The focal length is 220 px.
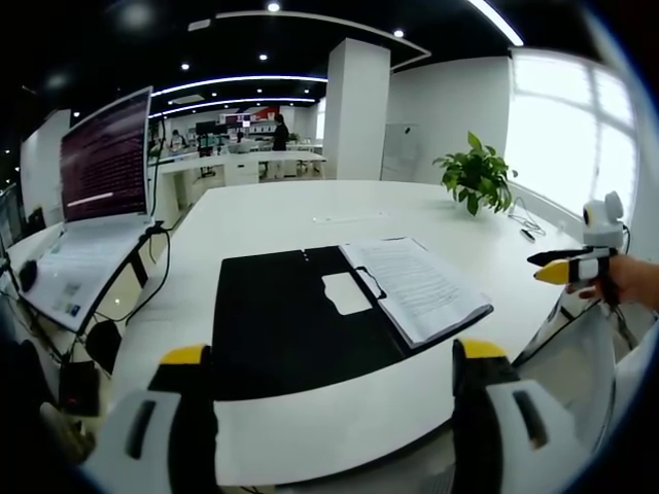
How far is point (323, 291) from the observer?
37.6cm

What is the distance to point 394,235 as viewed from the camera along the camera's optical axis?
23.56 inches

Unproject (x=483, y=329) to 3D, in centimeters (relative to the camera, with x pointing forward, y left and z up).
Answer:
(29.0, -26.6, -14.5)

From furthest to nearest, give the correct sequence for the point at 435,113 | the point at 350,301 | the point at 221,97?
the point at 221,97
the point at 435,113
the point at 350,301

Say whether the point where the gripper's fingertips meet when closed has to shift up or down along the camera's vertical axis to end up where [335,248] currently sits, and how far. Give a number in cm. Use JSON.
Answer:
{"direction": "up", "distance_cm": 5.4}

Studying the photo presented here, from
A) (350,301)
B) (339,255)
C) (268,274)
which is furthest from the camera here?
(339,255)

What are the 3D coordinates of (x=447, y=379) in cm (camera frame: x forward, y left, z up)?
(22.0, -15.5, -17.8)

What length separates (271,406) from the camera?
0.190 meters

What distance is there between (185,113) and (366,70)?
598.0 cm

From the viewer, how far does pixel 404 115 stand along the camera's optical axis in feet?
10.320

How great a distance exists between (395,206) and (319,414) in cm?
80.1

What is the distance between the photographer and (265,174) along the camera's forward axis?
4558 mm

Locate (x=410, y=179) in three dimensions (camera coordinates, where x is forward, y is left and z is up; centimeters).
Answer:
(331.3, -130.7, 111.3)

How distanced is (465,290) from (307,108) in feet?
24.822

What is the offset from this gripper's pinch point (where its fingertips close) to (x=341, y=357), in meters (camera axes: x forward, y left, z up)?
(0.144, -0.009, -0.088)

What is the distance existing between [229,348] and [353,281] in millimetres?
248

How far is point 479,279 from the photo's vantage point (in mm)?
420

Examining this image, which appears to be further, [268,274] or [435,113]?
[435,113]

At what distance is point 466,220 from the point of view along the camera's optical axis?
2.591ft

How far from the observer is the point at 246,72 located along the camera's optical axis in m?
3.408

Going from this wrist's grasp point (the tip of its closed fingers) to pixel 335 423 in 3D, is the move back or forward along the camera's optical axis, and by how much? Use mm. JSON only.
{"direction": "forward", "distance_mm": 62}

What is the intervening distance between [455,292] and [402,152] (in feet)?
11.320

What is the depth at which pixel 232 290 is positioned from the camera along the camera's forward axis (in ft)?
1.169

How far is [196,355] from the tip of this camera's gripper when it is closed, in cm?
7.8

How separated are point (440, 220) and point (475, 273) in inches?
13.76

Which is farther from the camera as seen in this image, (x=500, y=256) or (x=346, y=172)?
(x=346, y=172)

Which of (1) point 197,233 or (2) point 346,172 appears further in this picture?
(2) point 346,172
